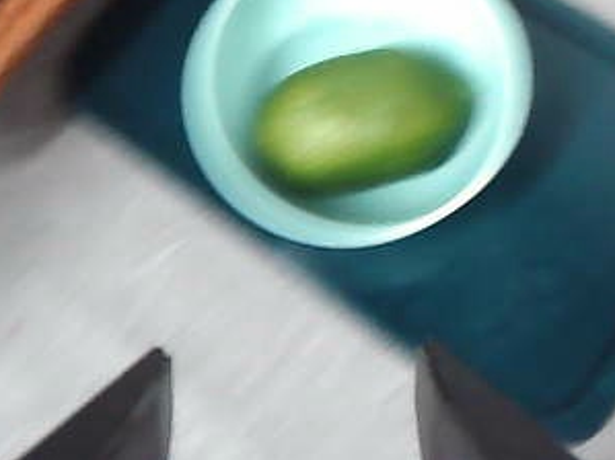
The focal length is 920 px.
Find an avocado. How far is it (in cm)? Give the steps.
Pixel: (358, 120)
Edges: (254, 148), (470, 94)
Size in the image = √((470 - 254)² + (148 - 94)²) = 223 px
True size ≈ 8.4 cm
Distance from the camera = focal length · true size / size in the image = 920 · 8.4 / 223 = 34.7 cm
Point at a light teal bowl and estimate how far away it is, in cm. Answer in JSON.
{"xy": [235, 128], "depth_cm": 36.0}
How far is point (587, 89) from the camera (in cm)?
38.1
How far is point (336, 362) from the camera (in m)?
0.37
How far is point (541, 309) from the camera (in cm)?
36.1
